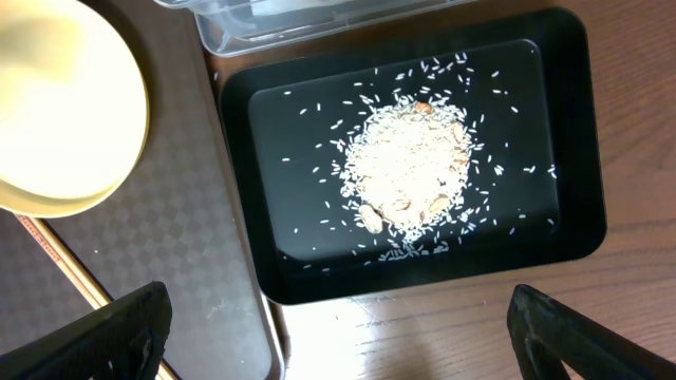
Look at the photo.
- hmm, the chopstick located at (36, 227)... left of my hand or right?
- Left.
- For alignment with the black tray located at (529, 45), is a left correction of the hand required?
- No.
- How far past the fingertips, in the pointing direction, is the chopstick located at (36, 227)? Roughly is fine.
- Approximately 19 cm.
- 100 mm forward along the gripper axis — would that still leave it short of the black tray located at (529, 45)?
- Yes.
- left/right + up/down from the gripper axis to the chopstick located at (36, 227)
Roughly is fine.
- Left 28 cm; down 9 cm.
